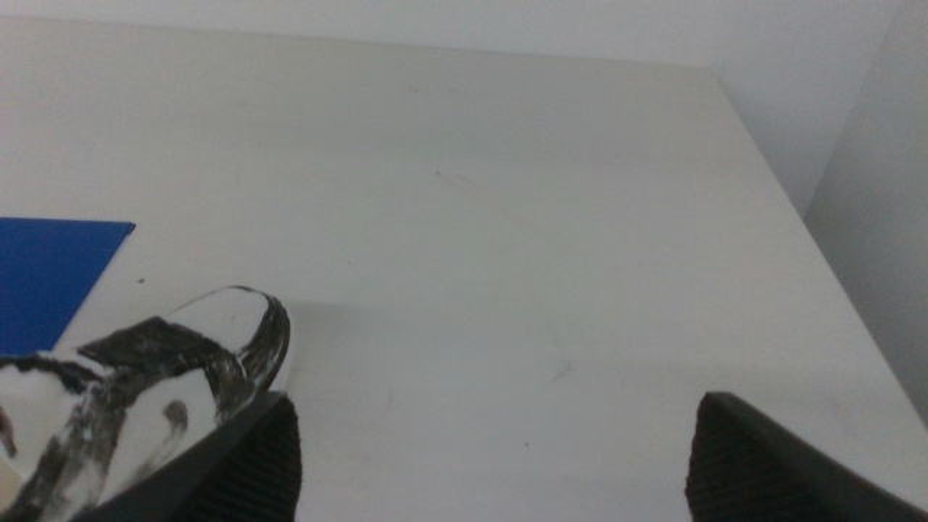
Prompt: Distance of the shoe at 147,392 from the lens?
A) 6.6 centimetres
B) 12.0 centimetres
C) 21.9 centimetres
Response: C) 21.9 centimetres

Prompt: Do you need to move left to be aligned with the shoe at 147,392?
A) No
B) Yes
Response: B) Yes

